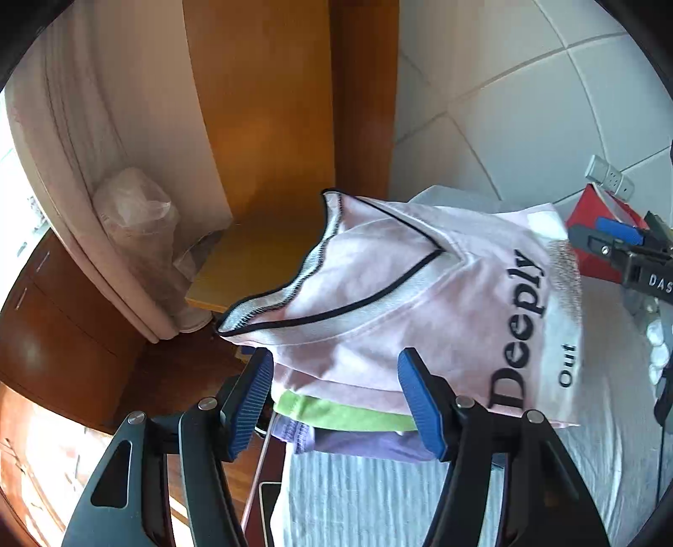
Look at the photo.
<question>Depth to pixel (x=198, y=336), please.</question>
<answer>40.9in</answer>
<question>Depth to pixel (x=322, y=72), please.</question>
<answer>12.2in</answer>
<question>Depth to pixel (x=362, y=78), please.</question>
<answer>13.5in</answer>
